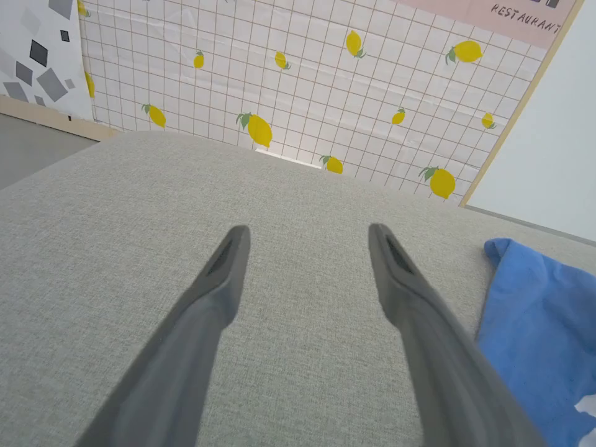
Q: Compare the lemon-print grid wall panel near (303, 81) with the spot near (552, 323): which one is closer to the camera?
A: The spot near (552, 323)
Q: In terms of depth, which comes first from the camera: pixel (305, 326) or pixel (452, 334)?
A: Pixel (452, 334)
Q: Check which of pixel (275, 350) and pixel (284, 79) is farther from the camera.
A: Pixel (284, 79)
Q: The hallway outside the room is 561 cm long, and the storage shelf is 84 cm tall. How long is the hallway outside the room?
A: 561 cm
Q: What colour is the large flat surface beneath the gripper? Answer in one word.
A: Grey
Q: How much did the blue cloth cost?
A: The photo can't show what the blue cloth cost.
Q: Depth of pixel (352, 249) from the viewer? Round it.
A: 0.28 m
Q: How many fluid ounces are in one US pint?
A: 16 fluid ounces
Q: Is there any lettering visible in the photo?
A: Yes, it includes "RESTAURANT".
